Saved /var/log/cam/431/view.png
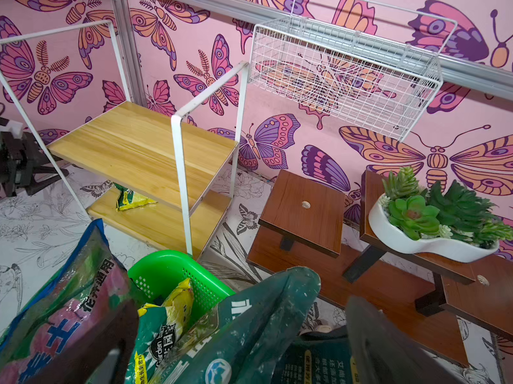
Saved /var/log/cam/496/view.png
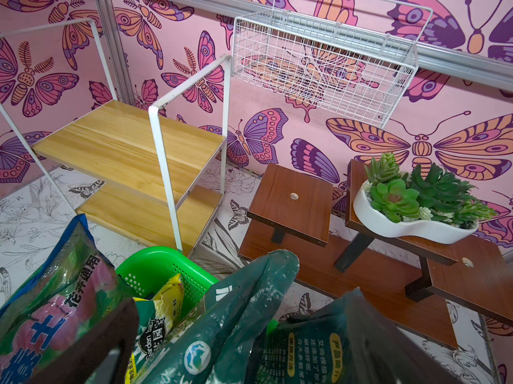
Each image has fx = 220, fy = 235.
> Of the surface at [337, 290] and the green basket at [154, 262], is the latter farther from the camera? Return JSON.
{"answer": false}
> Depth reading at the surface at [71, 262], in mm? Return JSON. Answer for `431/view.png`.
{"answer_mm": 217}
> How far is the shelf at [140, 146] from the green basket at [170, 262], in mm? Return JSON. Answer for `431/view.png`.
{"answer_mm": 211}
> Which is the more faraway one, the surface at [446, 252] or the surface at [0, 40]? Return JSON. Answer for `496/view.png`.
{"answer": "surface at [0, 40]"}
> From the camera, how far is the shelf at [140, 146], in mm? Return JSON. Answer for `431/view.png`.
{"answer_mm": 395}
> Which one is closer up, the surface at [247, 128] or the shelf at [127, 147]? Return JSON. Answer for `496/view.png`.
{"answer": "shelf at [127, 147]"}
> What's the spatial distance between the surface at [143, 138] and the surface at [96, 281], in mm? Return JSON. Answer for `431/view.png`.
{"answer_mm": 266}
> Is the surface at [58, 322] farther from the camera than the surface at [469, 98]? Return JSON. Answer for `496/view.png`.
{"answer": false}
